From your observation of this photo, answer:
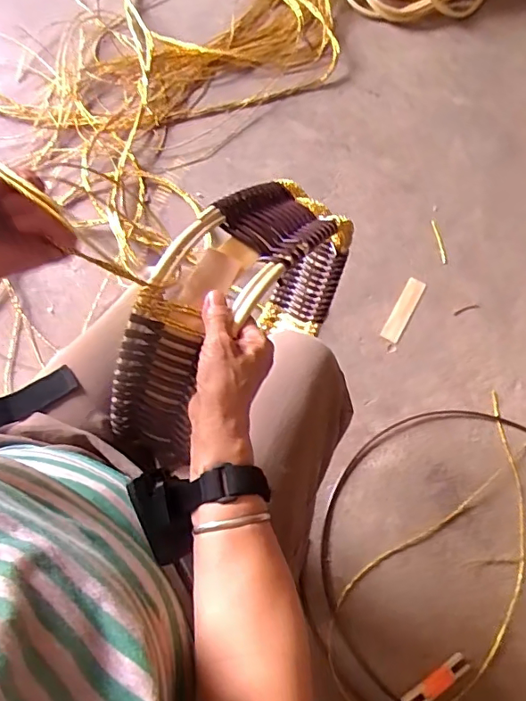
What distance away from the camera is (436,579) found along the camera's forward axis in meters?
0.891

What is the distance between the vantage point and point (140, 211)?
1.195 metres

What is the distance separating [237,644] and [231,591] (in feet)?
0.101

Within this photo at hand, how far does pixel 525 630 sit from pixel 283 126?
3.711ft

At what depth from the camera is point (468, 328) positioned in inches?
42.08

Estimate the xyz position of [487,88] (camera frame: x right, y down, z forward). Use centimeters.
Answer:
(58.0, -67.7, 135.2)

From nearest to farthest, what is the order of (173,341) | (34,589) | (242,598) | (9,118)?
(34,589), (242,598), (173,341), (9,118)

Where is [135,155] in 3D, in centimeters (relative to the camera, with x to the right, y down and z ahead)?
(-29.6, -45.0, 120.7)

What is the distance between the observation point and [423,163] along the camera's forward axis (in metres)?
1.229

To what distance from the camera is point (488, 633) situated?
86.5 cm

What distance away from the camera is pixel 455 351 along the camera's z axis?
3.443ft

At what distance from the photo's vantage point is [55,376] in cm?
54.9

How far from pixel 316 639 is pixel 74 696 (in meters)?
0.729

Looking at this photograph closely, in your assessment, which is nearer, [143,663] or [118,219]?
[143,663]

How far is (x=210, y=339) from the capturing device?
1.365 ft

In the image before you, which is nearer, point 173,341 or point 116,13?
point 173,341

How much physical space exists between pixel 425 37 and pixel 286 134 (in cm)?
51.9

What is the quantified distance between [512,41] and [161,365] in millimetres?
1447

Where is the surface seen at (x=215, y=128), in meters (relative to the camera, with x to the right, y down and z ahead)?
(-0.112, -0.521, 1.229)

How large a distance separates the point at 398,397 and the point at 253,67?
0.898 meters

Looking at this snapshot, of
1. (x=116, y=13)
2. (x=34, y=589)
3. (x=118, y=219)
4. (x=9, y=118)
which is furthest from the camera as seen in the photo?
(x=116, y=13)

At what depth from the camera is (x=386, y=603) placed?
2.877 ft

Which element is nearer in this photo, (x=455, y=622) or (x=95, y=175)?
(x=455, y=622)
